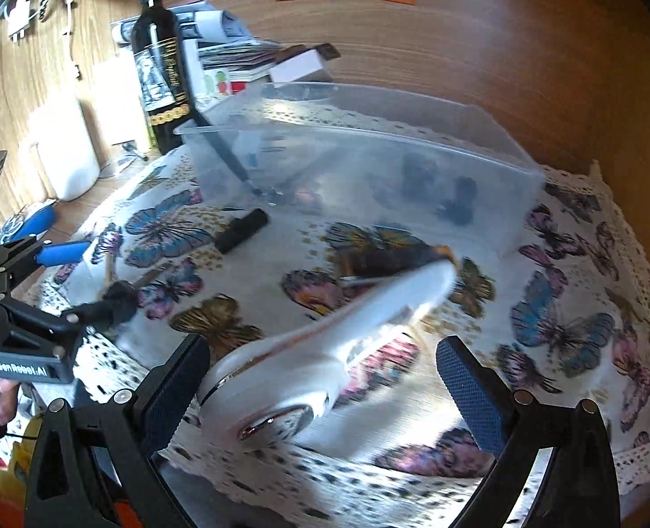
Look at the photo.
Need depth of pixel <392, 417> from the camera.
approximately 0.109 metres
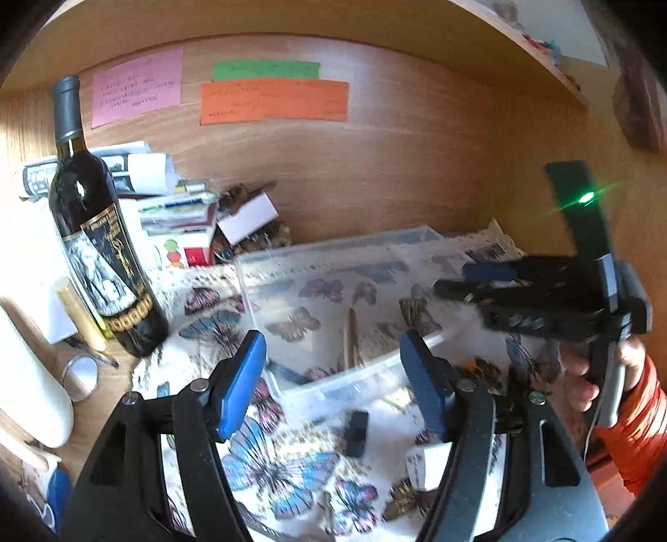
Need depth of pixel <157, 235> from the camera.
approximately 0.221 metres
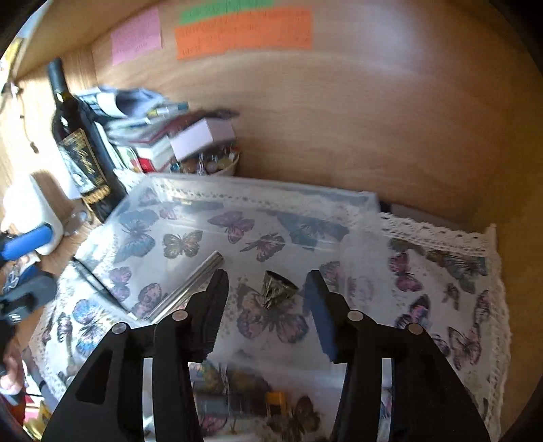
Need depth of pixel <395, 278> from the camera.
approximately 0.195 metres
